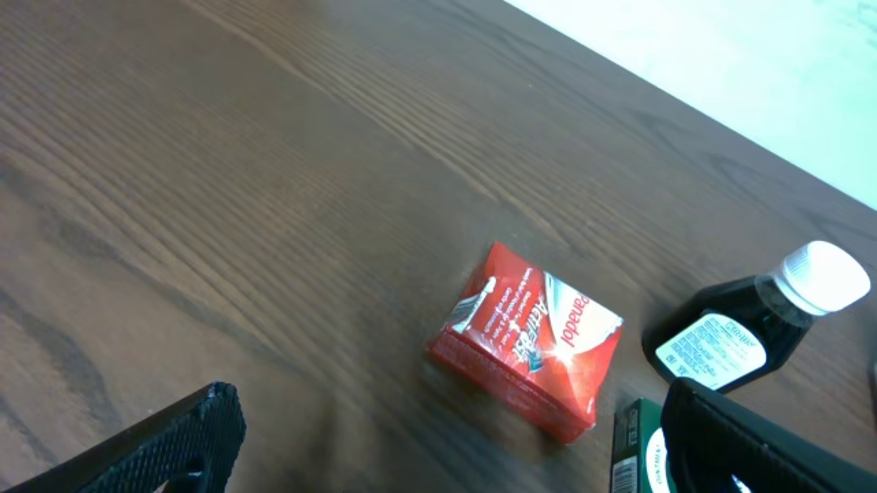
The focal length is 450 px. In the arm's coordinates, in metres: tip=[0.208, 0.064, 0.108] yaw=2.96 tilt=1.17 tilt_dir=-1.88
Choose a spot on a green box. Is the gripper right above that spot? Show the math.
Green box: at (640, 467)
Going straight down, the gripper lands: below the image
Gap right in the image ≈ 0.127 m
Gap up in the image ≈ 0.019 m
Image right, in the arm's axes = (cos(yaw), sin(yaw)) = (cos(2.96), sin(2.96)) = (-0.984, 0.181)
Image up, in the arm's axes = (-sin(yaw), cos(yaw)) = (-0.181, -0.984)
Move = gap right × image right + gap up × image up = 0.127 × (-0.984, 0.181) + 0.019 × (-0.181, -0.984) = (-0.128, 0.004) m
New position = tip + move = (0.208, 0.064) + (-0.128, 0.004) = (0.080, 0.068) m
Distance to move = √((-0.128)² + 0.004²) = 0.128 m
Lined up (within 0.02 m)? 0.128 ≥ 0.02, so no
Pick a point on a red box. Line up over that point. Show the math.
Red box: at (528, 337)
Going straight down, the gripper lands: below the image
Gap right in the image ≈ 0.072 m
Gap up in the image ≈ 0.072 m
Image right, in the arm's axes = (cos(yaw), sin(yaw)) = (cos(2.96), sin(2.96)) = (-0.984, 0.181)
Image up, in the arm's axes = (-sin(yaw), cos(yaw)) = (-0.181, -0.984)
Move = gap right × image right + gap up × image up = 0.072 × (-0.984, 0.181) + 0.072 × (-0.181, -0.984) = (-0.084, -0.058) m
New position = tip + move = (0.208, 0.064) + (-0.084, -0.058) = (0.124, 0.006) m
Distance to move = √((-0.084)² + (-0.058)²) = 0.102 m
Lined up before moving (within 0.02 m)? 0.102 ≥ 0.02, so no
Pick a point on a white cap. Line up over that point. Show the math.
White cap: at (820, 278)
Going straight down, the gripper lands: below the image
Gap right in the image ≈ 0.179 m
Gap up in the image ≈ 0.082 m
Image right, in the arm's axes = (cos(yaw), sin(yaw)) = (cos(2.96), sin(2.96)) = (-0.984, 0.181)
Image up, in the arm's axes = (-sin(yaw), cos(yaw)) = (-0.181, -0.984)
Move = gap right × image right + gap up × image up = 0.179 × (-0.984, 0.181) + 0.082 × (-0.181, -0.984) = (-0.191, -0.048) m
New position = tip + move = (0.208, 0.064) + (-0.191, -0.048) = (0.017, 0.016) m
Distance to move = √((-0.191)² + (-0.048)²) = 0.197 m
Lined up before moving (within 0.02 m)? 0.197 ≥ 0.02, so no
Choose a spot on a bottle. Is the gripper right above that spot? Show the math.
Bottle: at (726, 340)
Going straight down, the gripper lands: below the image
Gap right in the image ≈ 0.178 m
Gap up in the image ≈ 0.078 m
Image right, in the arm's axes = (cos(yaw), sin(yaw)) = (cos(2.96), sin(2.96)) = (-0.984, 0.181)
Image up, in the arm's axes = (-sin(yaw), cos(yaw)) = (-0.181, -0.984)
Move = gap right × image right + gap up × image up = 0.178 × (-0.984, 0.181) + 0.078 × (-0.181, -0.984) = (-0.189, -0.045) m
New position = tip + move = (0.208, 0.064) + (-0.189, -0.045) = (0.019, 0.019) m
Distance to move = √((-0.189)² + (-0.045)²) = 0.194 m
Lined up (within 0.02 m)? 0.194 ≥ 0.02, so no
